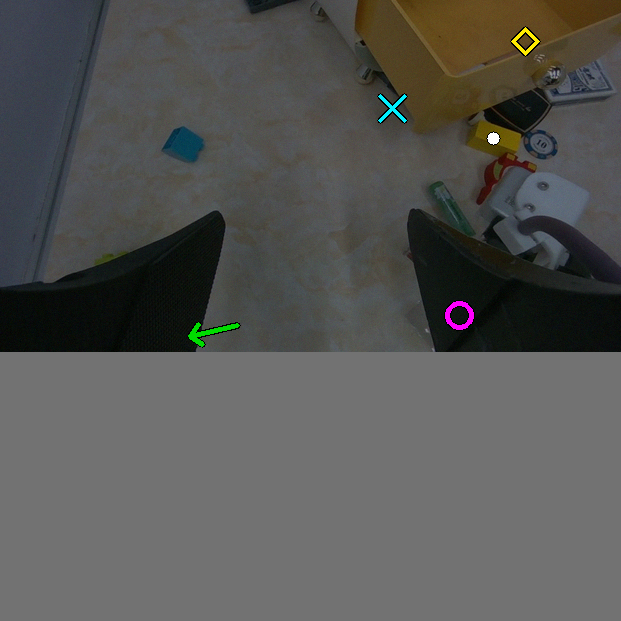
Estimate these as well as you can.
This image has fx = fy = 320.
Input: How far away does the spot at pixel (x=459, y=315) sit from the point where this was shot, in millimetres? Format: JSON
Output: {"value_mm": 95}
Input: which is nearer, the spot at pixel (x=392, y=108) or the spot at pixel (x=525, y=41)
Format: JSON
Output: {"value": "spot at pixel (x=525, y=41)"}
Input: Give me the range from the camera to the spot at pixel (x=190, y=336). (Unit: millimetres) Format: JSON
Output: {"value_mm": 109}
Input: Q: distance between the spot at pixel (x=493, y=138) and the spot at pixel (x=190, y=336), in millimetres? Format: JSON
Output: {"value_mm": 371}
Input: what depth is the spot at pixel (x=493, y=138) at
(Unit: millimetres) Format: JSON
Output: {"value_mm": 365}
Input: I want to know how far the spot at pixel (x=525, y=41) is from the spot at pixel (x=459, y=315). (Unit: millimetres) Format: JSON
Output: {"value_mm": 334}
